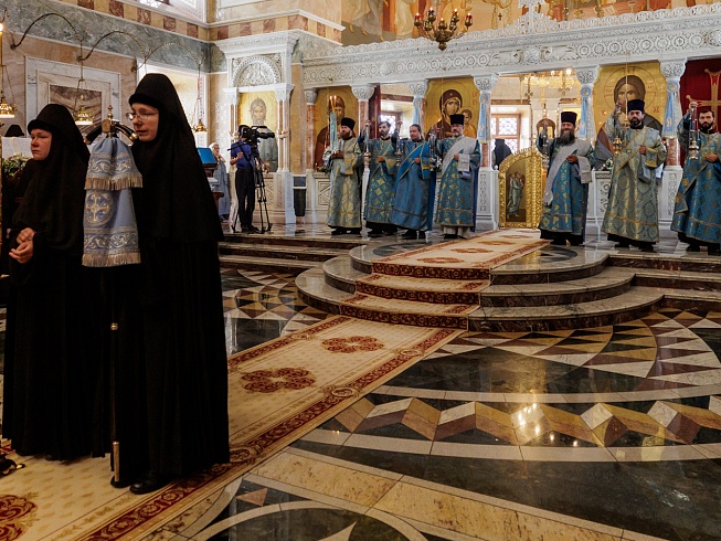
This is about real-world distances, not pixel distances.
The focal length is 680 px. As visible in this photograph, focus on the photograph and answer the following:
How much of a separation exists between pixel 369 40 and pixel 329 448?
17694mm

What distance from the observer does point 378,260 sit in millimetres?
8190

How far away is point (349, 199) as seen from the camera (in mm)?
12068

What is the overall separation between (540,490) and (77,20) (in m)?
13.0

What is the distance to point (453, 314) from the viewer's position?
6.46 metres

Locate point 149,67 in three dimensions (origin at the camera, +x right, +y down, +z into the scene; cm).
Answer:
(-478, -459, 1493)

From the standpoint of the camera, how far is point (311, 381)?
4.57m

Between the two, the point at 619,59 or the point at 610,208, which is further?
the point at 619,59

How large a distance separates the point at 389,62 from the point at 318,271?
801 centimetres

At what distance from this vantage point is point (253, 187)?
41.1 ft

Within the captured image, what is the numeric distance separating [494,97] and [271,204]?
8.57 meters

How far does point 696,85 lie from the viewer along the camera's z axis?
45.2 ft

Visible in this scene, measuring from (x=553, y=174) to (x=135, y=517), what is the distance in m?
8.47

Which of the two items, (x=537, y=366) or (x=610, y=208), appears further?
(x=610, y=208)

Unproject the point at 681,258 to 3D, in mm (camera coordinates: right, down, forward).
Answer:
(3860, -143, 8501)

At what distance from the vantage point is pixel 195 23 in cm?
1610

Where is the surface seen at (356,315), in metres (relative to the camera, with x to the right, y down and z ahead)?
(-0.05, 0.45, 6.85)

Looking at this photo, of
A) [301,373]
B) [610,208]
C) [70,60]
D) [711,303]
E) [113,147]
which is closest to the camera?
[113,147]

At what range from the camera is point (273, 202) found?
16.1 meters

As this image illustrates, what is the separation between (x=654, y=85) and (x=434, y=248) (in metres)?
7.41

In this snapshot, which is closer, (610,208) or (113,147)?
(113,147)

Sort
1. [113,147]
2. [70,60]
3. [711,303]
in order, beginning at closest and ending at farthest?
[113,147]
[711,303]
[70,60]

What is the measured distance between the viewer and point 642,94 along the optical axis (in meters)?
14.1
